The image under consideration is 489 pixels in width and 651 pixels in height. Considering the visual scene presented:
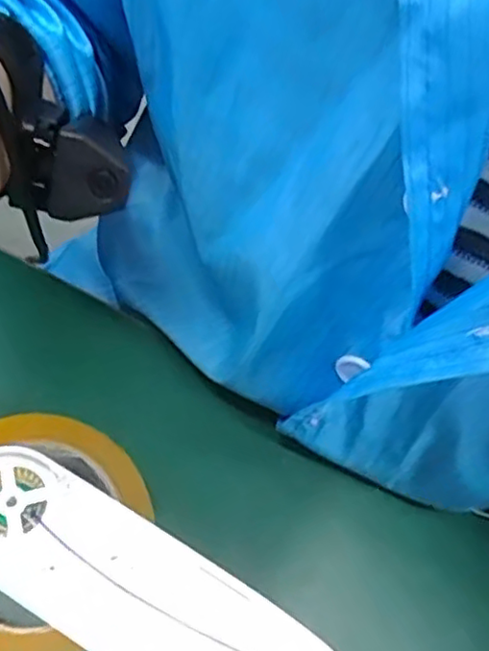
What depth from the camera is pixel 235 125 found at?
0.260 m

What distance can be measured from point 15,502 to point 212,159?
0.528 ft

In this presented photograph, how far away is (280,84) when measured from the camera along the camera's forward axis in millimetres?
243

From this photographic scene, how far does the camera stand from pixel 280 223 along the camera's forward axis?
26.4 centimetres

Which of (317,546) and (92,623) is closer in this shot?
(92,623)

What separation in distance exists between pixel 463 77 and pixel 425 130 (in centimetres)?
1.7

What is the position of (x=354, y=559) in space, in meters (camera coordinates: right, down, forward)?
(0.055, 0.120, 0.332)

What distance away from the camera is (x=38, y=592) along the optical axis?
23.0 centimetres

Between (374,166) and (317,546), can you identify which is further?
(317,546)

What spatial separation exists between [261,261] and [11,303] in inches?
6.16

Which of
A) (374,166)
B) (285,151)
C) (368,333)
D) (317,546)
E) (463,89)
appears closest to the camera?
(463,89)

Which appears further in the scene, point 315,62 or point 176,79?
point 176,79

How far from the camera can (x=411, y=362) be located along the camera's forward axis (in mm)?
237

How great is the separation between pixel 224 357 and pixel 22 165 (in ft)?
0.436

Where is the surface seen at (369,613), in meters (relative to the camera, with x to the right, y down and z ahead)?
(0.060, 0.141, 0.318)

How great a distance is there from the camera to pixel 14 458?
0.832 ft

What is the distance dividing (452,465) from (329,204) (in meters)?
0.131

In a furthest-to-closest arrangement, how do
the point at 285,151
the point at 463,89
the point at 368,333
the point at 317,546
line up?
1. the point at 317,546
2. the point at 368,333
3. the point at 285,151
4. the point at 463,89

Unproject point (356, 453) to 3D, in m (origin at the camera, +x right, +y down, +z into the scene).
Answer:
(0.053, 0.064, 0.323)

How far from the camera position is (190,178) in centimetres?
28.9

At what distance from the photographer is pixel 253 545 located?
332 mm

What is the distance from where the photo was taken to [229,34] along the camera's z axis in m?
0.243

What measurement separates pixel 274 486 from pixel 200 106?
195 mm
